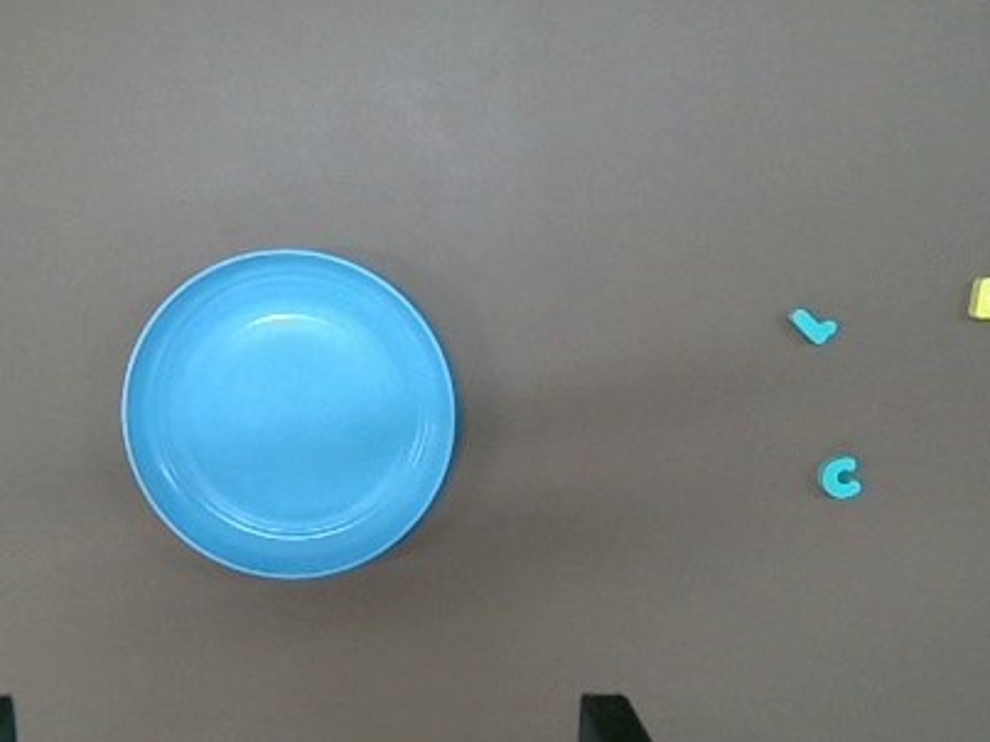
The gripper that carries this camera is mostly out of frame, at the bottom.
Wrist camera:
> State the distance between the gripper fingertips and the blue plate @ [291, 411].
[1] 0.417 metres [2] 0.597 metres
[1]
